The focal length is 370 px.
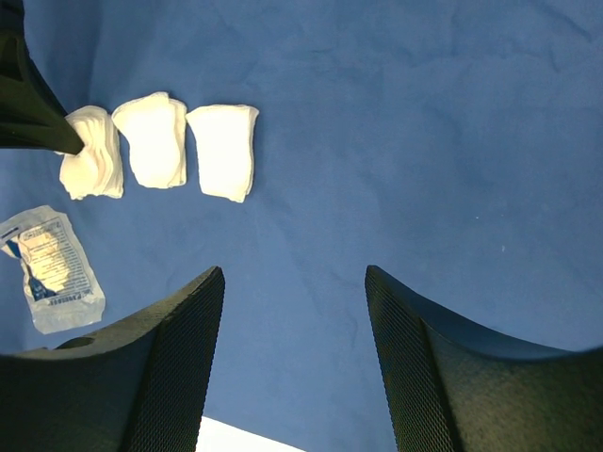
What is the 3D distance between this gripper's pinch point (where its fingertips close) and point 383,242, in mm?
124

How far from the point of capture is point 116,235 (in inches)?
13.48

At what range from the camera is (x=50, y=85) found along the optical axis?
0.327 m

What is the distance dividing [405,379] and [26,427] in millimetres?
84

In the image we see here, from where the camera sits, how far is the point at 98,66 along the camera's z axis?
0.305 m

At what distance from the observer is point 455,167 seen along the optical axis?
22.8cm

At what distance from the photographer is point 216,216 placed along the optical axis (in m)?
0.299

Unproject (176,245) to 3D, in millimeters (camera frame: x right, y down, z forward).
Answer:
(-106, 18, 321)

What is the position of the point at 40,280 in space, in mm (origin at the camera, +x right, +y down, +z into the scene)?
(-269, 59, 379)

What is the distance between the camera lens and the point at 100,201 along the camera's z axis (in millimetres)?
339

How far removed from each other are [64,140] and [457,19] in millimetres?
305

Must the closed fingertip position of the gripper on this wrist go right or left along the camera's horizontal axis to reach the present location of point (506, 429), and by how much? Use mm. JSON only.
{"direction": "right", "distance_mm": 33}

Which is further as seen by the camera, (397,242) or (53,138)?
(53,138)

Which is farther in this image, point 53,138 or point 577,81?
point 53,138

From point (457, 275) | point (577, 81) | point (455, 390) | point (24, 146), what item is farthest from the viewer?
point (24, 146)

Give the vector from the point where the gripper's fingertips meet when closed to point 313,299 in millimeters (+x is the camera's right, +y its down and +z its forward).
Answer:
(14, 39, 138)

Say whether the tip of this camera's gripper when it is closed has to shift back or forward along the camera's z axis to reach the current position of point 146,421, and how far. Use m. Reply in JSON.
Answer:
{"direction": "back", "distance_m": 0.074}

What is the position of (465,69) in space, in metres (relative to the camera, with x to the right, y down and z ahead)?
(0.100, -0.092, 0.213)

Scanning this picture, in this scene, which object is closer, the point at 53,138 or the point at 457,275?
the point at 457,275

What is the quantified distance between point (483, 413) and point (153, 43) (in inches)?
12.43

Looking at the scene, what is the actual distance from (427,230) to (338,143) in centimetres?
8.4

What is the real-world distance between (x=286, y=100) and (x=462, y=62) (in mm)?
113

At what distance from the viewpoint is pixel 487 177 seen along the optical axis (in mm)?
223

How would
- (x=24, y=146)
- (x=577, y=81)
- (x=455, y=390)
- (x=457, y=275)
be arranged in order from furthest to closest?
1. (x=24, y=146)
2. (x=457, y=275)
3. (x=577, y=81)
4. (x=455, y=390)

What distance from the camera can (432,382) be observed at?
0.078m

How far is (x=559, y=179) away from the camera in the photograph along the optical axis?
0.210 metres

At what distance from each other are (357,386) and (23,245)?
35.9 cm
